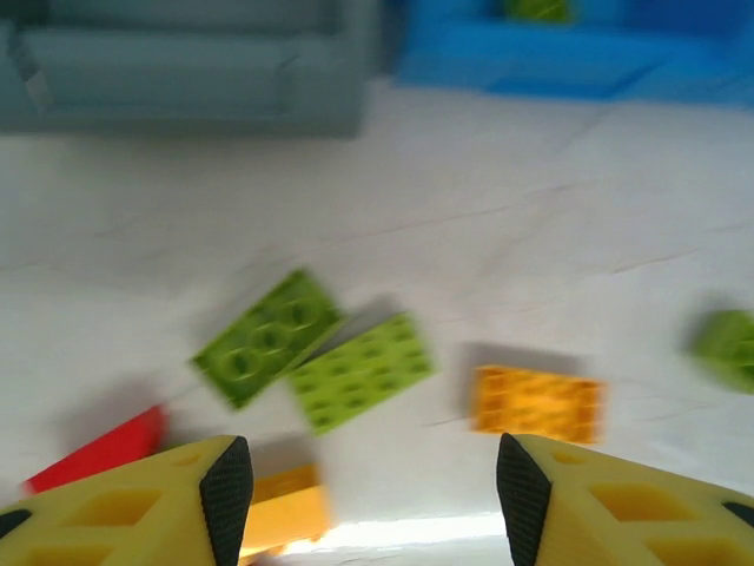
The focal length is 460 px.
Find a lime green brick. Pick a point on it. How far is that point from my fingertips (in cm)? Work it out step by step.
Where the fingertips would meet: at (374, 459), depth ~ 9.3 cm
Lime green brick: at (723, 347), depth ~ 23.5 cm
Ahead = object depth - fingertip depth = 23.5 - 9.3 = 14.2 cm
Right of the fingertips ~ 18.1 cm
Down from the fingertips ~ -0.3 cm
Distance = sqrt(ahead**2 + right**2 + down**2) = sqrt(14.2**2 + 18.1**2 + (-0.3)**2) = 23.0 cm
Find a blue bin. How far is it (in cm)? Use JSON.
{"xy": [653, 50], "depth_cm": 19.6}
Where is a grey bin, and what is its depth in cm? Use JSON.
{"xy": [233, 65], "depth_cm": 16.7}
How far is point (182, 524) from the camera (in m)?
0.062
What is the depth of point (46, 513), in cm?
6.1
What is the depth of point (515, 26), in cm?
18.9
